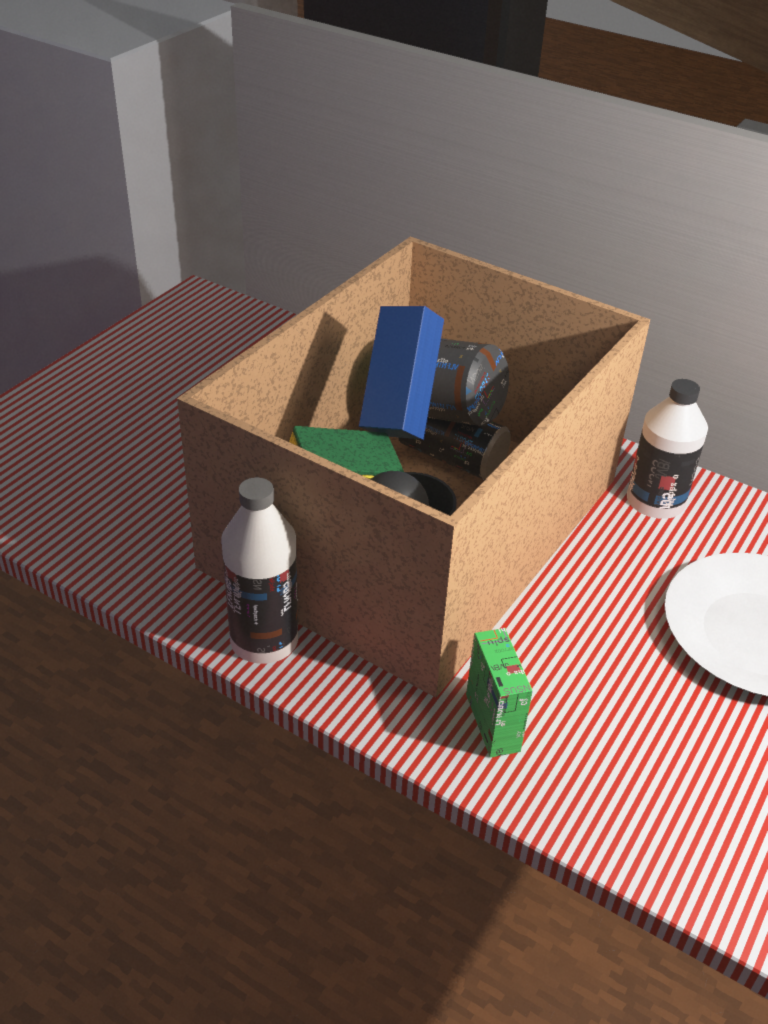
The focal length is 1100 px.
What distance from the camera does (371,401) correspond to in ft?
3.58

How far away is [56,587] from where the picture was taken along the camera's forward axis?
1139mm

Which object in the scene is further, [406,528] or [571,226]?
[571,226]

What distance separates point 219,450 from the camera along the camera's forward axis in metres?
1.02

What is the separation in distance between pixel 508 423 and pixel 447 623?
1.363 feet

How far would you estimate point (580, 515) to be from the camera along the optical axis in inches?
48.39

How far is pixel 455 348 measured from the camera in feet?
3.89

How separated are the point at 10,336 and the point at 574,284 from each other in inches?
47.88

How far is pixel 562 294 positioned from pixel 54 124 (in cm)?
98.9

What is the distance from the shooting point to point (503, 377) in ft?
3.97

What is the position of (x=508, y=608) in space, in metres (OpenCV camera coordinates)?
(0.128, 0.100, 1.131)

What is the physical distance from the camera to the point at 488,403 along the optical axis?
3.916ft

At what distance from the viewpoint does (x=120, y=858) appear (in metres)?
1.88

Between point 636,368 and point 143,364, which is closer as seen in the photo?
point 636,368

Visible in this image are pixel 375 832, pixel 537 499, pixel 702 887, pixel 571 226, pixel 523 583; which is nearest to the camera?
pixel 702 887

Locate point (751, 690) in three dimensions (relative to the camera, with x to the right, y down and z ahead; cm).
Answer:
(34.7, 16.8, 103.4)

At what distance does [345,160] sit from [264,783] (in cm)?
110.9
